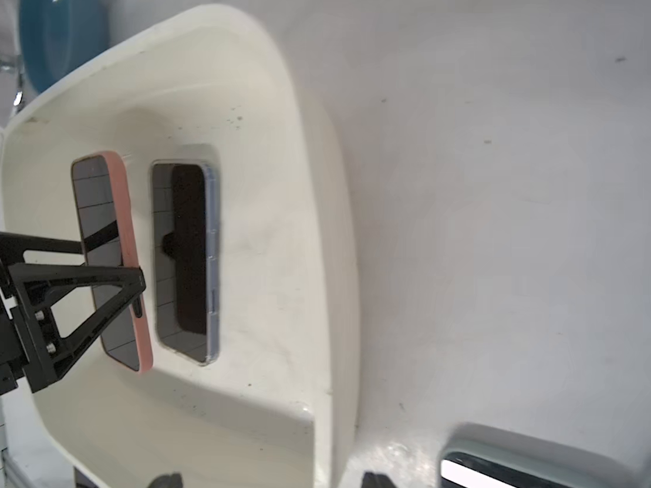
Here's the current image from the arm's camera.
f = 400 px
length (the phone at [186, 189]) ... 5.7 in
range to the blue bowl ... 15.5 in
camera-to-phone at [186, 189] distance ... 11.8 in
